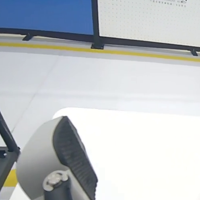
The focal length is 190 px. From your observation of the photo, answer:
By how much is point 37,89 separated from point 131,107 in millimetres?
738

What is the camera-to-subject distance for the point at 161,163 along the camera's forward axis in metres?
0.354

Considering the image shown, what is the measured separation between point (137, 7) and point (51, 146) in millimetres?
2260

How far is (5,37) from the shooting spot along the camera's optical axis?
8.318 ft

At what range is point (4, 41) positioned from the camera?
2.449 meters

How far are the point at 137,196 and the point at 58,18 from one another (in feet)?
7.346

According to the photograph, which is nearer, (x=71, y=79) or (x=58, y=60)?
(x=71, y=79)

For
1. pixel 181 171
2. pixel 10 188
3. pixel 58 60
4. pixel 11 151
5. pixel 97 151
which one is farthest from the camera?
pixel 58 60

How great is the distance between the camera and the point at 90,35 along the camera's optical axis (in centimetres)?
231.6

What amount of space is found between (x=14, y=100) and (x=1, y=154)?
981mm

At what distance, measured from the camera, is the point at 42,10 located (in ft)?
7.334

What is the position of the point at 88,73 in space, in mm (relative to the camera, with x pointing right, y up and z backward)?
(-105, 240, -1903)

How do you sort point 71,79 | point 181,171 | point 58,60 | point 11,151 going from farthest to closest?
point 58,60
point 71,79
point 11,151
point 181,171

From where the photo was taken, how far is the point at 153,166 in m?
0.351

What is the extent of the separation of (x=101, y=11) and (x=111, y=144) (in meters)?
2.020

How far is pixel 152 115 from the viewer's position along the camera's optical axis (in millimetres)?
470

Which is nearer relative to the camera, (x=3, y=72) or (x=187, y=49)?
(x=3, y=72)

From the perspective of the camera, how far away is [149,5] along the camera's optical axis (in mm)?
2050

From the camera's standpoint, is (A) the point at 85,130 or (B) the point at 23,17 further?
(B) the point at 23,17

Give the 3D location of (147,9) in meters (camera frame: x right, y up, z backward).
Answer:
(0.484, 0.959, -2.078)

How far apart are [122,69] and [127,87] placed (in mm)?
315

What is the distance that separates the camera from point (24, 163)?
95mm

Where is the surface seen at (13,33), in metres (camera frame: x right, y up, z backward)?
(-0.877, 0.681, -2.428)
